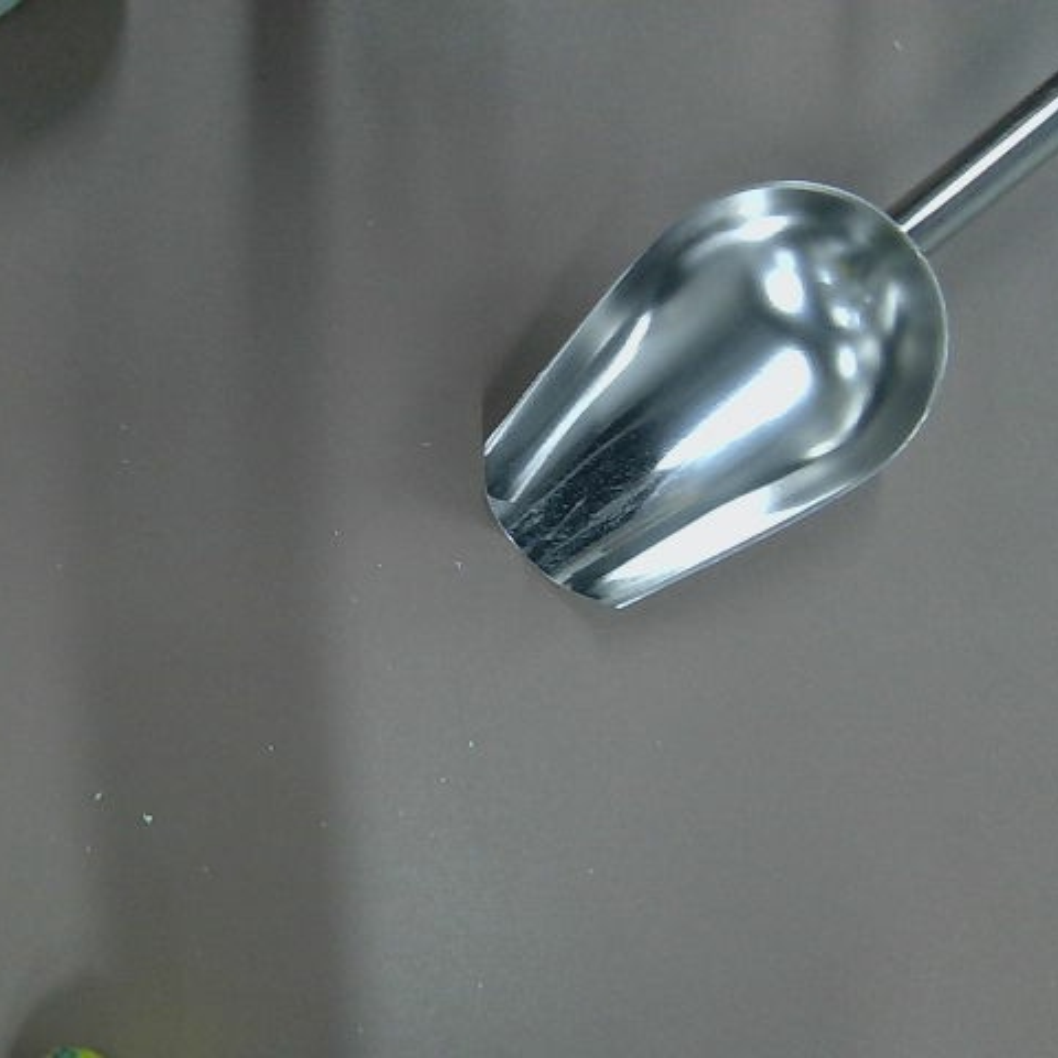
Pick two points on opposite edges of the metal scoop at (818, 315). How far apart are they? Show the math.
Physical size ≈ 9.4 cm
Edges: (750, 187), (894, 455)
Size in the image = √((894 - 750)² + (455 - 187)²) = 304 px
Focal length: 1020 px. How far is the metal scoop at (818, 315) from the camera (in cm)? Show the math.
Depth = focal length · physical size / size in the image = 1020 · 9.4 / 304 = 31.5 cm
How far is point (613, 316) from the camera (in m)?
0.320
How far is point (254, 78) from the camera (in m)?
0.346
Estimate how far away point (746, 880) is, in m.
0.356
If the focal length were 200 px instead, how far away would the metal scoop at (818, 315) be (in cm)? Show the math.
Depth = focal length · physical size / size in the image = 200 · 9.4 / 304 = 6.2 cm
